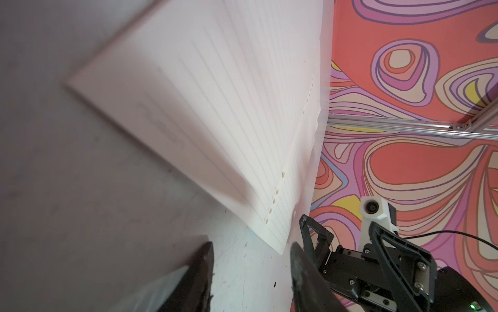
Query: What is the distance that the fingertips are from the notebook? Roughly is fine.
Result: about 0.08m
